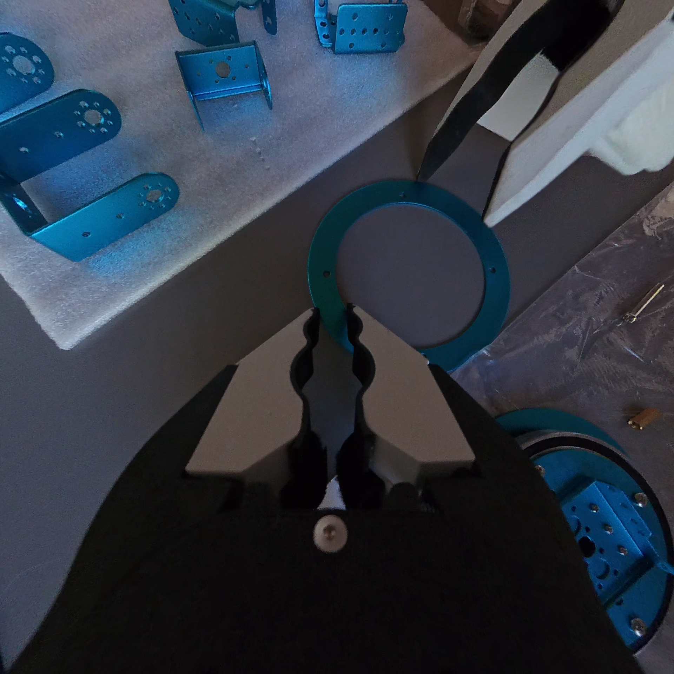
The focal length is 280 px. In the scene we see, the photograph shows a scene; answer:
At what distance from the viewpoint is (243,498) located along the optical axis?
6.1 centimetres

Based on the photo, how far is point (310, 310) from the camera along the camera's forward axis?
5.07 inches

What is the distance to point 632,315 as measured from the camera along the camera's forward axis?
0.563 feet

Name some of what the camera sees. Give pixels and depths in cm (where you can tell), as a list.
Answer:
- round blue base assembly (601,529): 12.7 cm
- white foam sheet (255,182): 16.3 cm
- flat blue ring (318,255)
- brass standoff (643,415): 15.6 cm
- long screw (645,302): 17.3 cm
- clear plastic sheet (583,328)

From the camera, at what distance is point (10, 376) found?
13.4 cm

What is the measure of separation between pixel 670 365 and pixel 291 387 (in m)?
0.23

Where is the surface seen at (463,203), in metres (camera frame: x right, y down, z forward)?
(0.079, -0.084, 0.177)

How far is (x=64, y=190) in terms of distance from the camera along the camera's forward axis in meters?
0.15

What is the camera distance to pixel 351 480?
0.459ft

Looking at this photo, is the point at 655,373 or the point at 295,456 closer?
the point at 295,456

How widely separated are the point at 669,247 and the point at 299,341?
0.826ft

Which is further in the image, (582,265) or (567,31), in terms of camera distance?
(582,265)

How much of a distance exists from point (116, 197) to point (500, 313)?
20.5cm

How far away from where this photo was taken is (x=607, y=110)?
91 millimetres

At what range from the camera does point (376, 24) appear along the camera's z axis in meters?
0.17

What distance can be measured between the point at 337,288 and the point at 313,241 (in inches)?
1.22

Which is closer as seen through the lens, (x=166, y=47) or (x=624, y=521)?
(x=624, y=521)

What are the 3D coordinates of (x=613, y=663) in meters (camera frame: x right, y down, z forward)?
(0.038, 0.045, 0.039)
